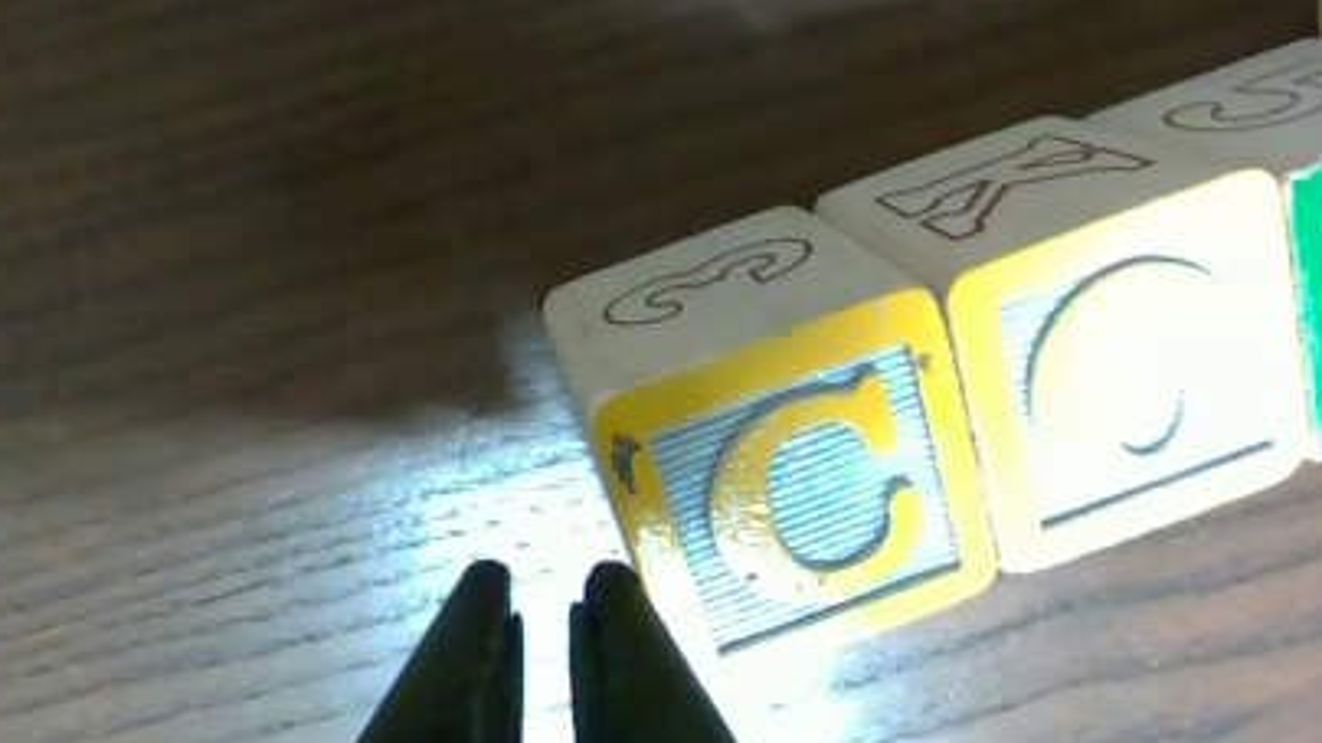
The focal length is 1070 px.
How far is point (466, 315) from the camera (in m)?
0.11
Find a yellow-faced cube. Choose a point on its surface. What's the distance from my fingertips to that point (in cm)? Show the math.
Where the fingertips would meet: pixel (526, 623), depth ~ 9.5 cm
Yellow-faced cube: pixel (1094, 243), depth ~ 8.5 cm
Ahead = object depth - fingertip depth = 8.5 - 9.5 = -1.0 cm
Right of the fingertips ~ 4.6 cm
Down from the fingertips ~ -3.4 cm
Total distance = sqrt(ahead**2 + right**2 + down**2) = sqrt((-1.0)**2 + 4.6**2 + (-3.4)**2) = 5.8 cm
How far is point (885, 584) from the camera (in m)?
0.09
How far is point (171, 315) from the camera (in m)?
0.11
